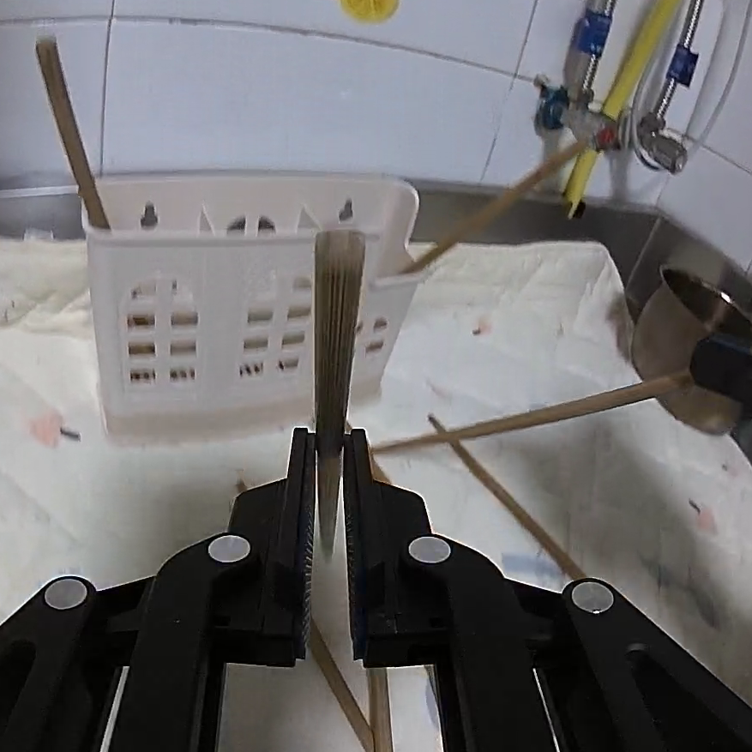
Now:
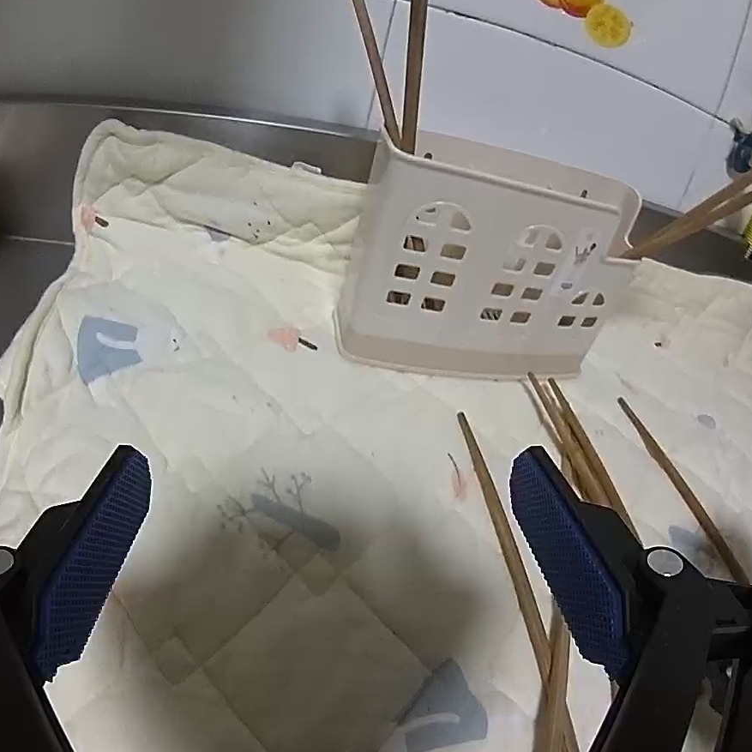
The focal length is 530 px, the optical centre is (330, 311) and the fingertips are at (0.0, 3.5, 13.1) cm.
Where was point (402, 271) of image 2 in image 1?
[136, 350]
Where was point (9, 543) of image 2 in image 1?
out of view
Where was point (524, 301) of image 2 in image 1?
[286, 348]
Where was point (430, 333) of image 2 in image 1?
[190, 402]
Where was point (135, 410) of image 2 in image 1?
out of view
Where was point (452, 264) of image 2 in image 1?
[188, 333]
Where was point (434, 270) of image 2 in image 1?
[170, 342]
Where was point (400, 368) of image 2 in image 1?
[172, 441]
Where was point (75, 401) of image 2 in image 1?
out of view
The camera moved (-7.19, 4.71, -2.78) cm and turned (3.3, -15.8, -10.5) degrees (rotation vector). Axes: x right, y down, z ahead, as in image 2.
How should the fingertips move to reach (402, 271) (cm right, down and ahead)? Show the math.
Same point in image 1: (136, 350)
Lens distortion: too large to triangulate
Depth ≈ 30.6 cm
Right of the camera = (x - centre x) · depth / focal length = (402 - 330) · 30.6 / 530 = 4.2 cm
Down from the camera = (y - centre y) · depth / focal length = (271 - 311) · 30.6 / 530 = -2.3 cm
Offset = (right, down, depth) - fingertips = (4.2, -2.3, 30.6) - (0.0, 3.5, 13.1) = (4.2, -5.8, 17.5) cm
Between the fingers? no
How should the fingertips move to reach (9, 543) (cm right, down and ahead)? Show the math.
Same point in image 1: out of view, so can't triangulate
Depth ≈ 18.5 cm
Right of the camera ≈ -14.1 cm
Down from the camera ≈ 10.2 cm
Offset = (right, down, depth) - fingertips = (-14.1, 10.2, 18.5) - (0.0, 3.5, 13.1) = (-14.1, 6.7, 5.4) cm
Between the fingers? no
